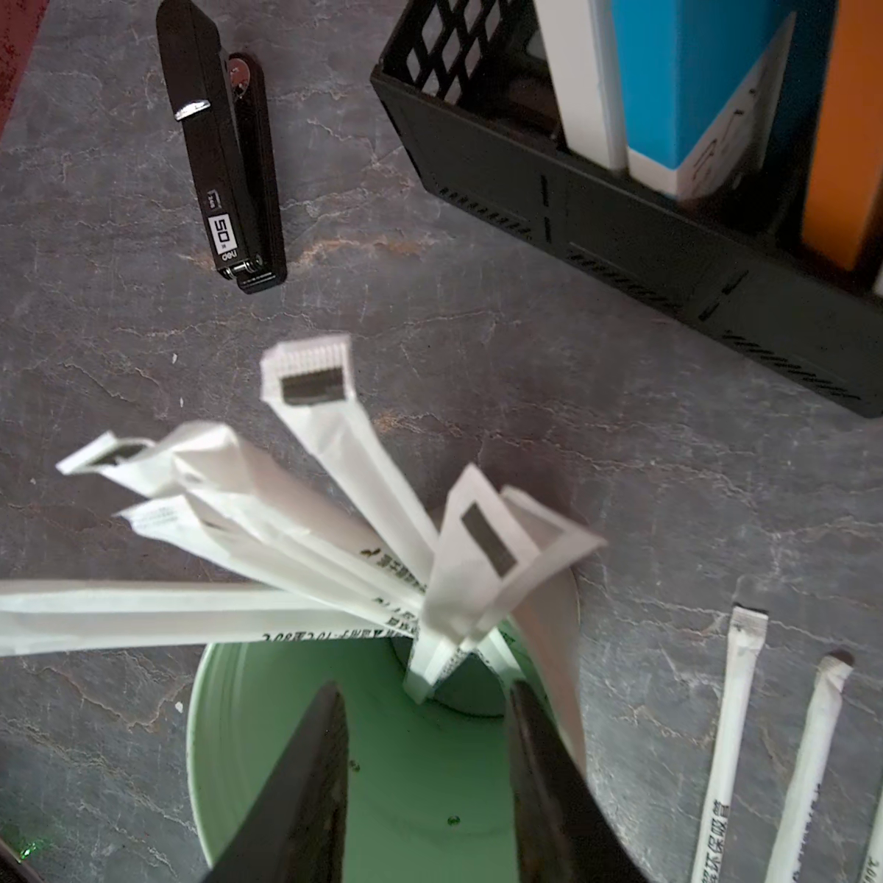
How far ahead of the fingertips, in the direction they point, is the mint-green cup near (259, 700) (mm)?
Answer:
Approx. 42 mm.
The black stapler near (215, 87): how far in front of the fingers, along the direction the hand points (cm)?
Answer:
Approx. 27.3 cm.
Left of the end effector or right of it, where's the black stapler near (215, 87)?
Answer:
Left.
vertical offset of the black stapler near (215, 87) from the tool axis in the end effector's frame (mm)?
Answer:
Up by 126 mm.
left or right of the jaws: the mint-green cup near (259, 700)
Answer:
Left.
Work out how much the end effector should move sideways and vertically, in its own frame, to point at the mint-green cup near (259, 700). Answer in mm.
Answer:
Left by 55 mm; down by 53 mm.
